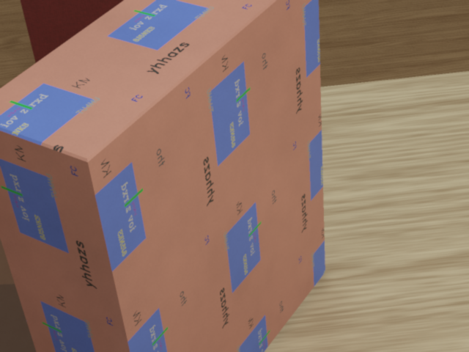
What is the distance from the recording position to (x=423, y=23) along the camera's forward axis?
7.268 ft

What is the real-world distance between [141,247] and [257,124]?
3.39 inches

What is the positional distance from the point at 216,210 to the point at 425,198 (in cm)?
21.9

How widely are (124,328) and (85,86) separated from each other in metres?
0.096

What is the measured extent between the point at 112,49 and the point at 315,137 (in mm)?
136

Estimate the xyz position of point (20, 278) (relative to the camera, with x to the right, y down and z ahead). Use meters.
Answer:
(-0.090, 0.043, 0.391)

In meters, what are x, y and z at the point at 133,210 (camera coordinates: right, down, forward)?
(-0.038, 0.013, 0.347)

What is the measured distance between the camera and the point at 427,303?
1.681 feet

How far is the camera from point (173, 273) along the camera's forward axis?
38.6cm

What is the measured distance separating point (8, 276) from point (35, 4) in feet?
4.697

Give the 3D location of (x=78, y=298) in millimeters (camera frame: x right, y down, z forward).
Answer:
(-62, 49, 373)

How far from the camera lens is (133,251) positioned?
13.99 inches

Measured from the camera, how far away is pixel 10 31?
234.5 centimetres

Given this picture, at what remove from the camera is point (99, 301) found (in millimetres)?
365

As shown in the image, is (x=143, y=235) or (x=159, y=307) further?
(x=159, y=307)

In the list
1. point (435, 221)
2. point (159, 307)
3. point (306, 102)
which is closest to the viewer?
point (159, 307)

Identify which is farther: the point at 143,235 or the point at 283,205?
the point at 283,205

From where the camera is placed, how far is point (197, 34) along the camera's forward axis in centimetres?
37.5

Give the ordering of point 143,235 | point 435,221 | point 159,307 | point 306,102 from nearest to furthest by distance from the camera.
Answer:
1. point 143,235
2. point 159,307
3. point 306,102
4. point 435,221

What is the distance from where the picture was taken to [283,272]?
0.483 metres

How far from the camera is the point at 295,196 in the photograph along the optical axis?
1.539 ft

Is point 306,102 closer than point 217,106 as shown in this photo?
No

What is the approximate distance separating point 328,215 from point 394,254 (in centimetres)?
5.2
